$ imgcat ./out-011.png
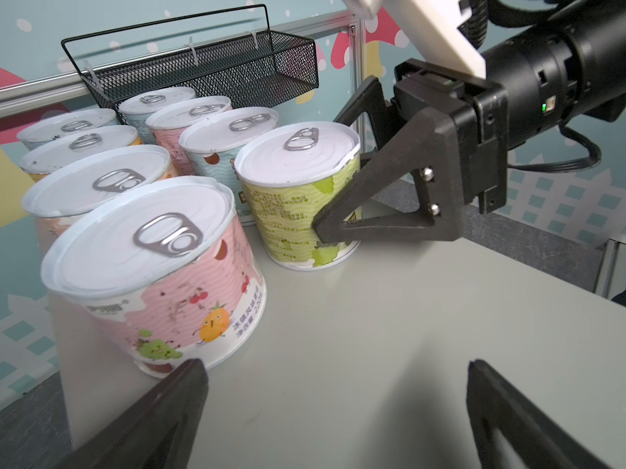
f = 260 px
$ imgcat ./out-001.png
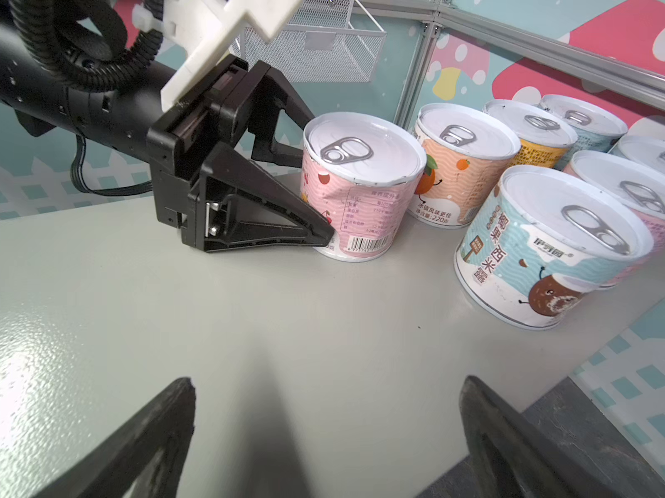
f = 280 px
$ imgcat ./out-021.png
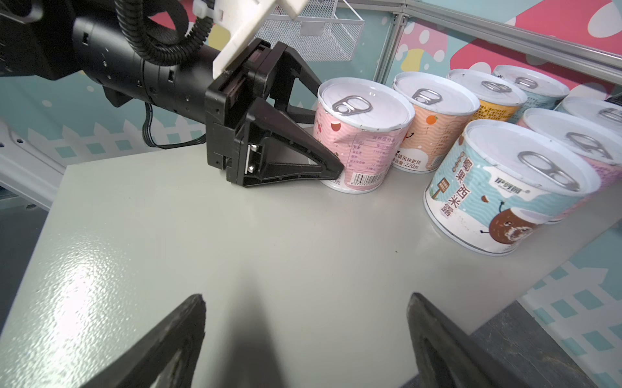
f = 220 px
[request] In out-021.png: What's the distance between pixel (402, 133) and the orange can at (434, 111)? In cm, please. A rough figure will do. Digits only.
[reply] 4
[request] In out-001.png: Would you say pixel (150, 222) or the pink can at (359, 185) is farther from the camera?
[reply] pixel (150, 222)
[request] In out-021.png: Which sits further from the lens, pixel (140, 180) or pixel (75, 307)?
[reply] pixel (140, 180)
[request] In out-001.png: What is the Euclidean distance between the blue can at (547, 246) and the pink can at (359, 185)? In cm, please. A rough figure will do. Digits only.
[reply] 10
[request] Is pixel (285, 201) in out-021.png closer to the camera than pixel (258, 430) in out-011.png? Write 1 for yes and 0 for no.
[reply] 0
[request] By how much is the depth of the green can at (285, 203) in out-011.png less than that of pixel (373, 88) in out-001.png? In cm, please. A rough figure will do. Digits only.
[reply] 58
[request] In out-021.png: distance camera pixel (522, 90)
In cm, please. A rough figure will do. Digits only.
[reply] 22
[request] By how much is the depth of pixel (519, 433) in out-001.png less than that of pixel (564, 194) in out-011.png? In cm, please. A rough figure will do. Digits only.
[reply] 50
